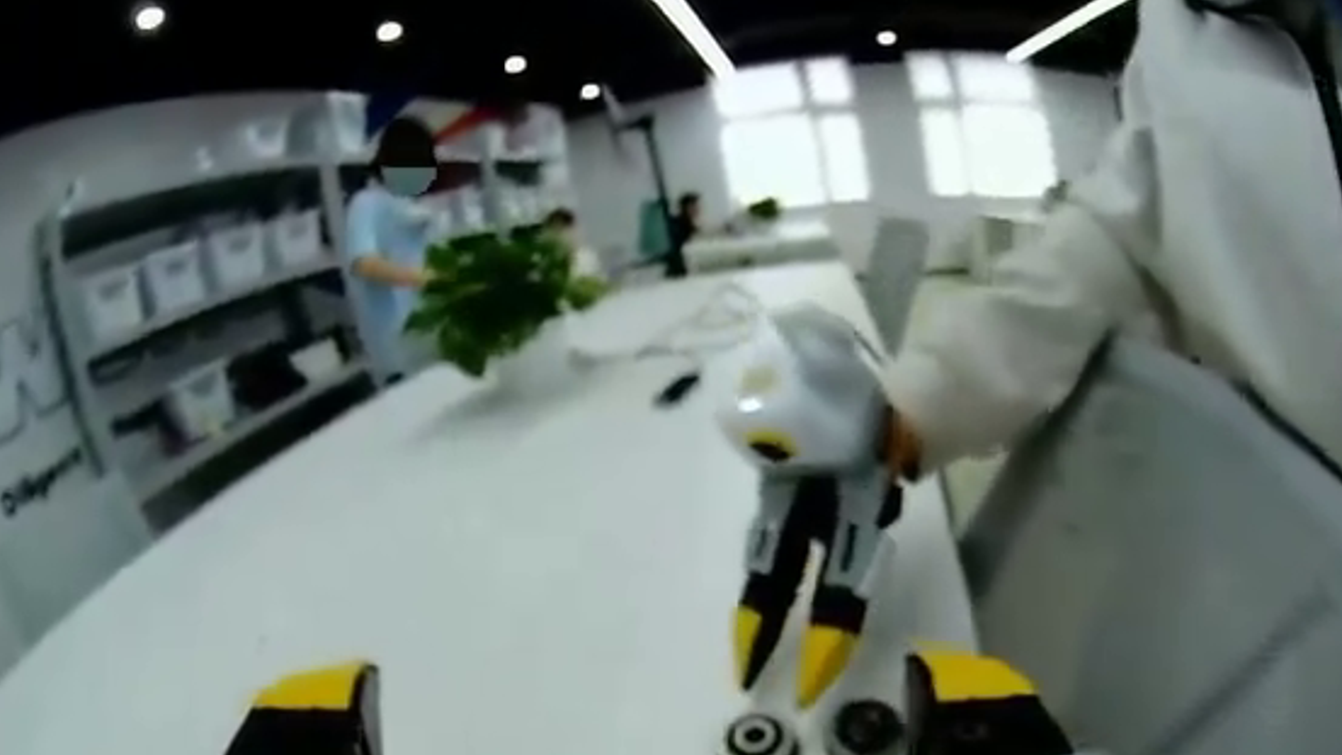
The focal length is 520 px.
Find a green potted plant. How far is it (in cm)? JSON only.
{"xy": [501, 290], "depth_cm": 80.5}
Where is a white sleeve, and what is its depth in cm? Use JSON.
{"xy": [1013, 341], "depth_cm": 26.2}
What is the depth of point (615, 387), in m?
0.865
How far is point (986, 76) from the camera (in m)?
3.234
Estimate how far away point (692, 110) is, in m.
4.570
